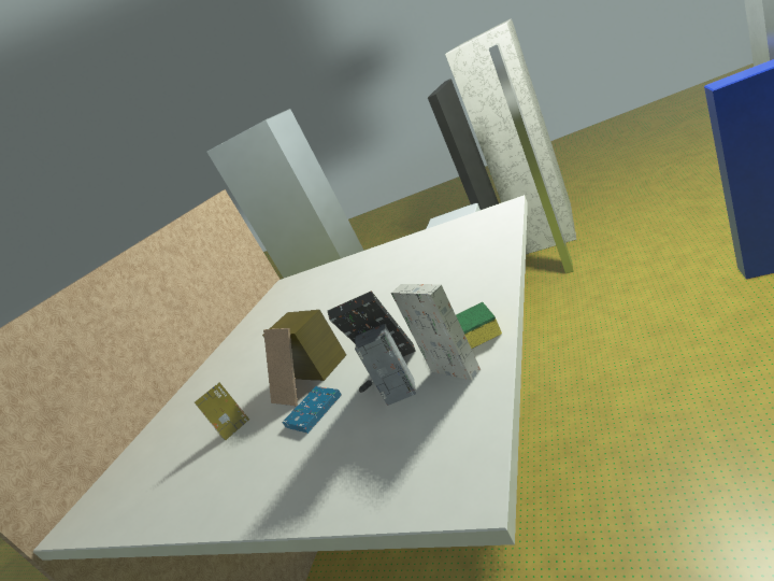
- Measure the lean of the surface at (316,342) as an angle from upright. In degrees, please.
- 0 degrees
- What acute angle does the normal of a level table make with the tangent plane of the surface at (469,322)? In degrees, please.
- 89 degrees
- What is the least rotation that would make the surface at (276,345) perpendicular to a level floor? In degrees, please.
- 30 degrees
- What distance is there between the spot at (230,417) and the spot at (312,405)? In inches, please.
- 8 inches
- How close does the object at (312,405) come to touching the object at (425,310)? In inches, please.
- 8 inches
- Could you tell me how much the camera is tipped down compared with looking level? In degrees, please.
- 22 degrees
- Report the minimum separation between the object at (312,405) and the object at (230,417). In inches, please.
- 5 inches
